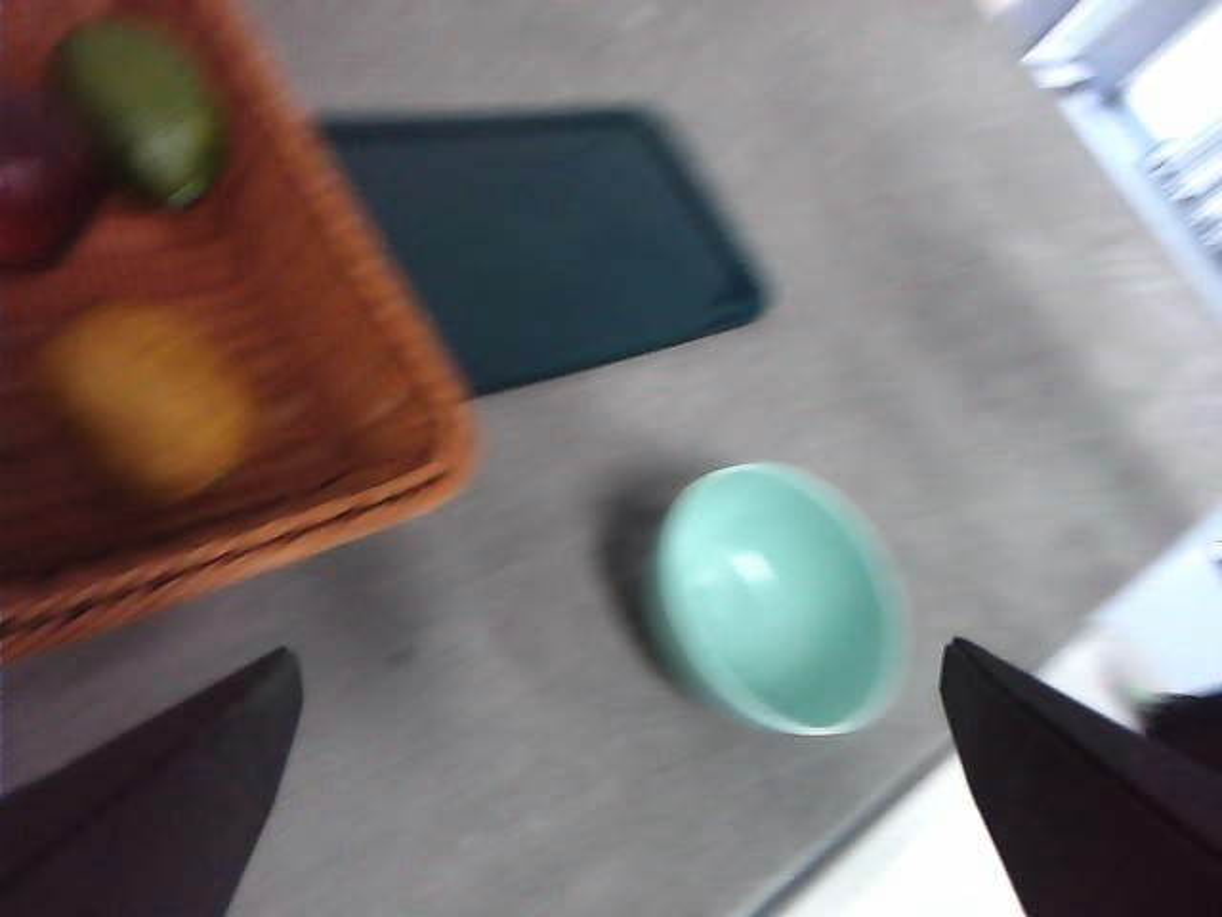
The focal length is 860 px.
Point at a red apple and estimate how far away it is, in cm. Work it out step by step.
Pixel: (52, 186)
Opposite edges: (52, 100), (52, 262)
Span in pixels = 262 - 100 = 162 px
Real span ~ 5.6 cm
Distance = focal length * real span / span in pixels = 860 * 5.6 / 162 = 29.7 cm
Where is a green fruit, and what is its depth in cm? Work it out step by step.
Pixel: (134, 85)
Opposite edges: (97, 139), (201, 71)
Span in pixels = sqrt((201 - 97)**2 + (139 - 71)**2) = 124 px
Real span ~ 4.9 cm
Distance = focal length * real span / span in pixels = 860 * 4.9 / 124 = 34.0 cm
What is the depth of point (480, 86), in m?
0.504
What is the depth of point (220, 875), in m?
0.103
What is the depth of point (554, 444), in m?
0.419
